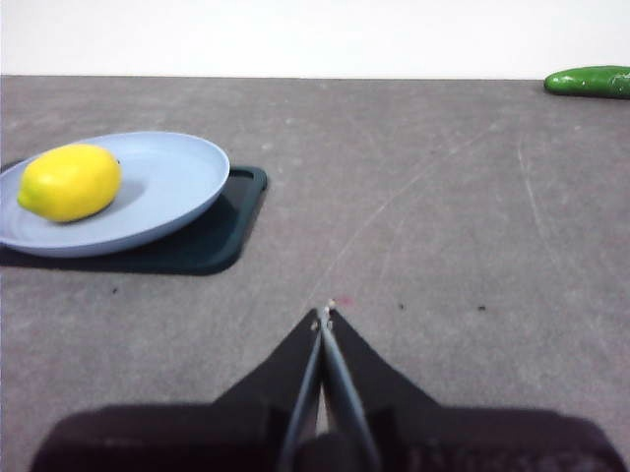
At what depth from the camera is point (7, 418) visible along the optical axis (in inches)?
9.06

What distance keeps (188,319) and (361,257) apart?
134 mm

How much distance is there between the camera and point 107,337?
0.906ft

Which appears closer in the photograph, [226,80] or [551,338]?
[551,338]

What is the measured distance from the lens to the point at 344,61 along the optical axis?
28.70 inches

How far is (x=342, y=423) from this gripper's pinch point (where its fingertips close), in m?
0.028

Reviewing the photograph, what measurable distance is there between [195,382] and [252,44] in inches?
24.14

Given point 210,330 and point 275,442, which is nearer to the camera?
point 275,442

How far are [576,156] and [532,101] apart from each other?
0.185m

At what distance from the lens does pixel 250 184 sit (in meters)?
0.428

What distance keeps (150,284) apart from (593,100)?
2.107 feet

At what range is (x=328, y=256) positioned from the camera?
34.4 cm

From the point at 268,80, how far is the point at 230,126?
20.6 centimetres

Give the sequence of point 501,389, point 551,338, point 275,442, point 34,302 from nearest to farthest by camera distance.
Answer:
1. point 275,442
2. point 501,389
3. point 551,338
4. point 34,302

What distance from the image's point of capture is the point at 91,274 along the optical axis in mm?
326

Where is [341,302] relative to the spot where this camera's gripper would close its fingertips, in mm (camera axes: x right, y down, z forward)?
(11, 17, 178)

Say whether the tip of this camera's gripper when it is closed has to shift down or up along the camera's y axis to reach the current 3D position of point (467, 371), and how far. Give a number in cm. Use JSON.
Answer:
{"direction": "down", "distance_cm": 4.9}

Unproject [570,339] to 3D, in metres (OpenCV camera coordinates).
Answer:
(0.151, 0.064, 0.273)

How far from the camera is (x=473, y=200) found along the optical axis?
0.412 meters

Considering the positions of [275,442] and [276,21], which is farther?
[276,21]

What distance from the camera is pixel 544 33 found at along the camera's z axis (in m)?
0.688

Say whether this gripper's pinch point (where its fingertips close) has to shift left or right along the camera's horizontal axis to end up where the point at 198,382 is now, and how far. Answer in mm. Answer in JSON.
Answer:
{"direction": "left", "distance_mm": 71}

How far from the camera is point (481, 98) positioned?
646 mm

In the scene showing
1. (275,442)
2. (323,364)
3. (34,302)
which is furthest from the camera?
(34,302)

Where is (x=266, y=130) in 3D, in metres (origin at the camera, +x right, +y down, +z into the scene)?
(-0.071, -0.131, 0.557)

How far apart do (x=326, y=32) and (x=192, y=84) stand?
228mm

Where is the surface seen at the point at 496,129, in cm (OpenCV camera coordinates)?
(21.5, -13.1, 55.2)
